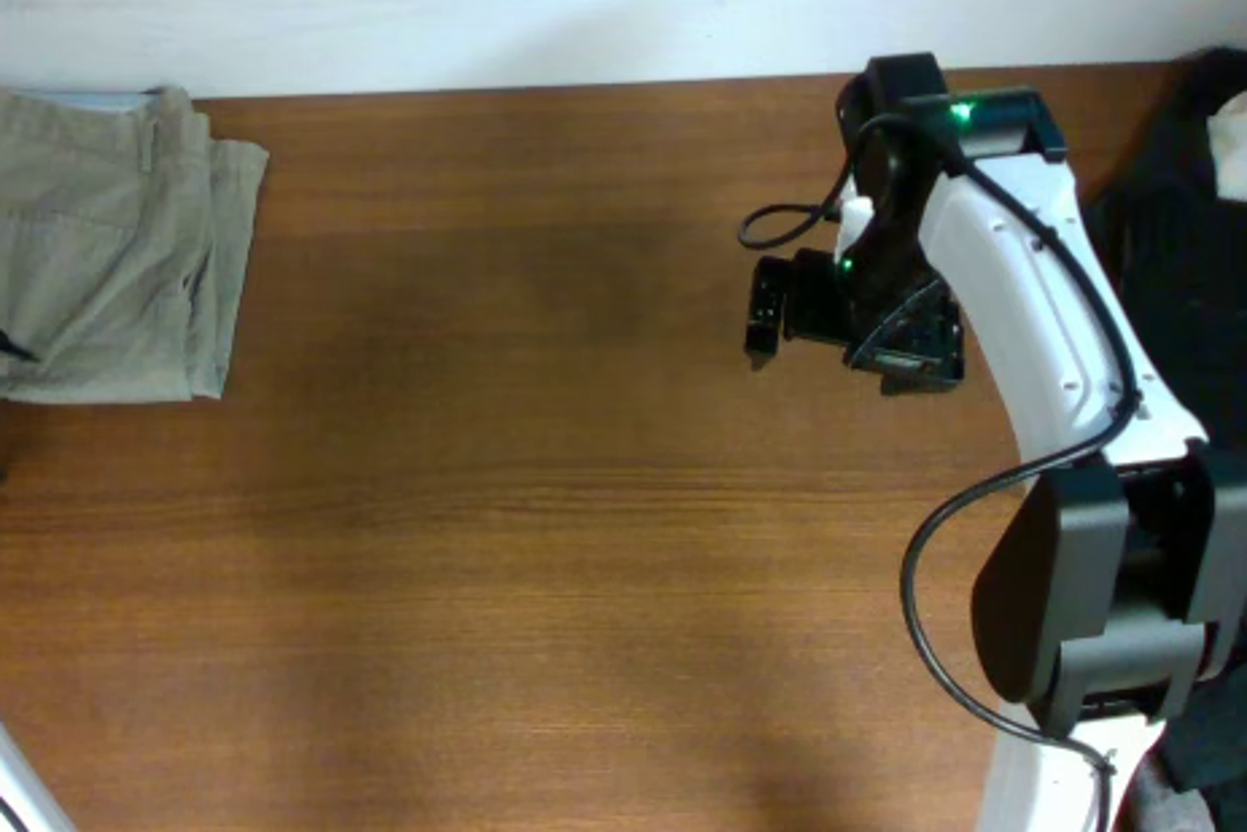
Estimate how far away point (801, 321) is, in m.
0.775
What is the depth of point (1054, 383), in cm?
53.2
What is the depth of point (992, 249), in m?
0.577
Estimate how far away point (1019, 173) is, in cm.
59.6
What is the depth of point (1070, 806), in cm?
59.1
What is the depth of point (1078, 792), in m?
0.586
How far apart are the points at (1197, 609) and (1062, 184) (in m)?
0.211
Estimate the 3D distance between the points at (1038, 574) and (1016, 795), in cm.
15.5
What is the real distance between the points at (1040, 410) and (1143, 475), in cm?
5.2
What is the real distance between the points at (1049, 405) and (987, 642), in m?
0.117
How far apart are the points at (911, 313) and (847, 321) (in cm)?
4.1
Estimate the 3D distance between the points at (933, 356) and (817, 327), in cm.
7.6
